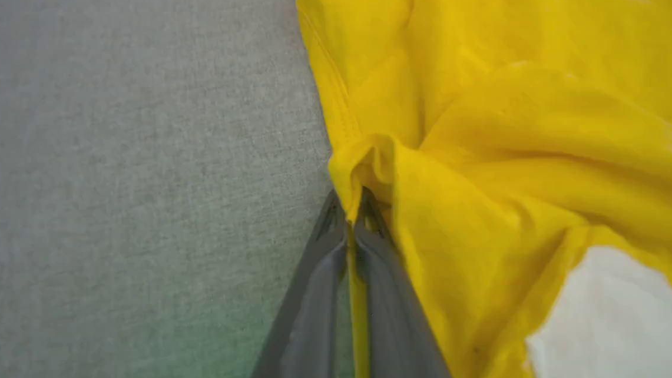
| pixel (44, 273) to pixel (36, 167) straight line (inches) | 1.7 |
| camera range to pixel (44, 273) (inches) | 3.8 |
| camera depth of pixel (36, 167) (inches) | 4.3 |
